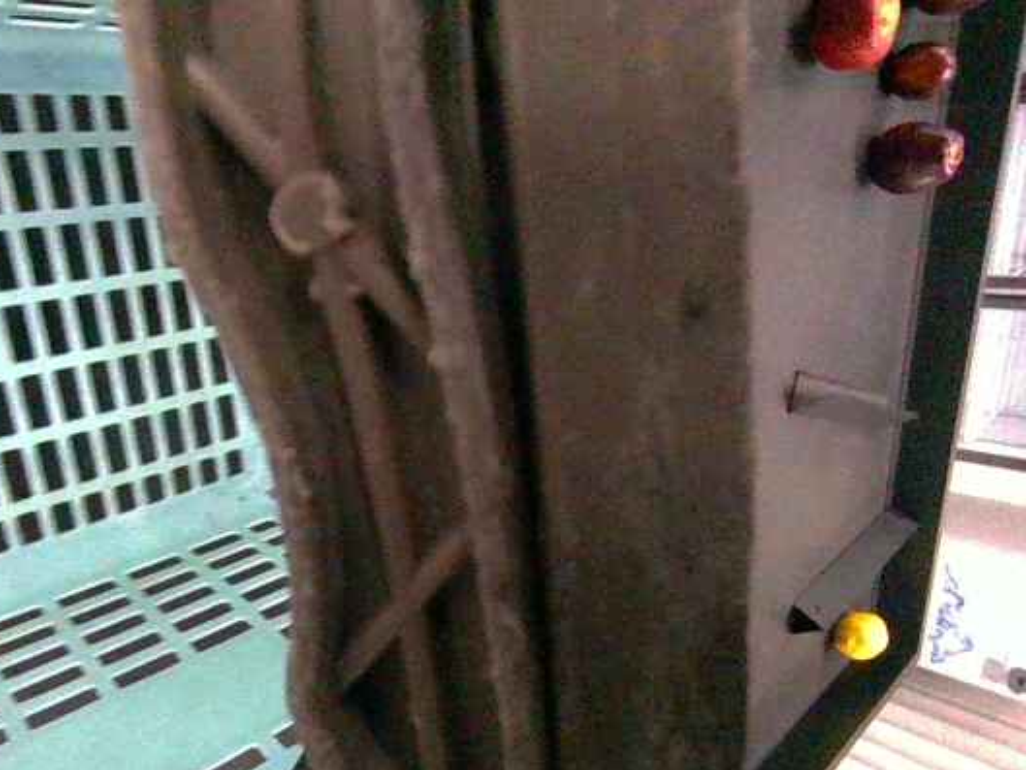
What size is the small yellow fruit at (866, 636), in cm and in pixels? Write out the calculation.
Real size ≈ 8.0 cm
Edge pixels: (833, 636), (889, 636)
Apparent size = 889 - 833 = 56 px
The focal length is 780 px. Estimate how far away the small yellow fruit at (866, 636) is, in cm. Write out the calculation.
Distance = focal length · real size / apparent size = 780 · 8.0 / 56 = 111.4 cm
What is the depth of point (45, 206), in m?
0.28
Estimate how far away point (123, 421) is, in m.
0.32
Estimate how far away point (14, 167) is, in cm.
27.6
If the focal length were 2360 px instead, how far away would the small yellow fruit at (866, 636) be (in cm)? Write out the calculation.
Distance = focal length · real size / apparent size = 2360 · 8.0 / 56 = 337.1 cm
